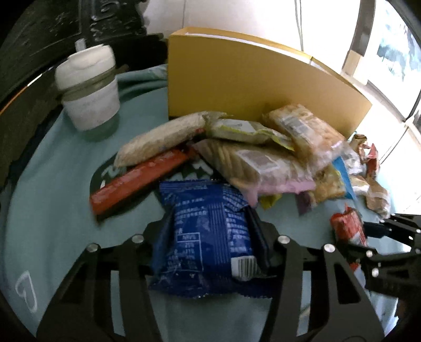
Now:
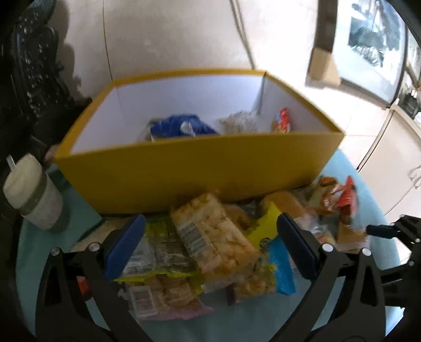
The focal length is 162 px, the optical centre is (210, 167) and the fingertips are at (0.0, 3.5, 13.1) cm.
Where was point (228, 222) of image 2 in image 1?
[319, 120]
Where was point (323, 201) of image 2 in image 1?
[359, 149]
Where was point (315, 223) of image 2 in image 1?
[358, 162]
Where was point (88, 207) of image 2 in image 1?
[149, 116]
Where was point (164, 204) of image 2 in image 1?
[253, 109]
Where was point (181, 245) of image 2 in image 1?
[283, 131]
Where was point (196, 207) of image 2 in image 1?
[291, 109]
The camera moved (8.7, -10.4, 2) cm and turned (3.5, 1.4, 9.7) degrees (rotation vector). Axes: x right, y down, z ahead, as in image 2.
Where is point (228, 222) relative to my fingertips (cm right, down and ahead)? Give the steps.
Same point in image 1: (319, 120)
Lens distortion: too large to triangulate
Depth by eye: about 12.3 cm
Right of the camera: about 1.5 cm
Down from the camera: about 4.4 cm
From the fingertips = (right, down, depth) - fingertips = (1.5, 4.4, 12.3) - (0.0, 3.5, 13.1) = (1.5, 0.9, -0.8) cm
Between the fingers? yes
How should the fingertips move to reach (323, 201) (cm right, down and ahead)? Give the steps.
Same point in image 1: (359, 149)
Lens distortion: too large to triangulate
Depth by eye: about 16.9 cm
Right of the camera: about 14.7 cm
Down from the camera: about 4.5 cm
From the fingertips = (right, down, depth) - fingertips = (14.7, 4.5, 16.9) - (0.0, 3.5, 13.1) = (14.7, 1.0, 3.8) cm
Between the fingers? no
